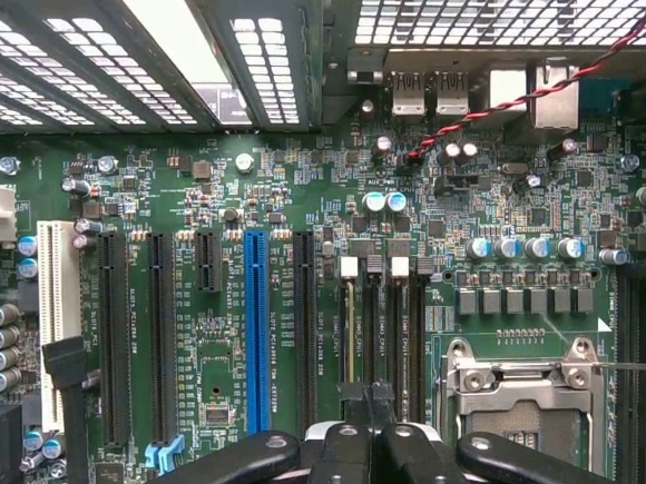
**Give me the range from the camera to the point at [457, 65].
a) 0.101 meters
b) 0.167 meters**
b

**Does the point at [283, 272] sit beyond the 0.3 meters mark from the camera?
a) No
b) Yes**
a

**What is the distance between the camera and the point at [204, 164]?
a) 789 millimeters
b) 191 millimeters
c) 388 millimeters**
b

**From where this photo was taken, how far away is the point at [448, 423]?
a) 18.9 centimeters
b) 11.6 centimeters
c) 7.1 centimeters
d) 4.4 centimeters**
a

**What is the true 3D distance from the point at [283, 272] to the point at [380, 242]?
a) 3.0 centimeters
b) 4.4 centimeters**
b

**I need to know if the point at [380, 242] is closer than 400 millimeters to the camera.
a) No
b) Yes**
b

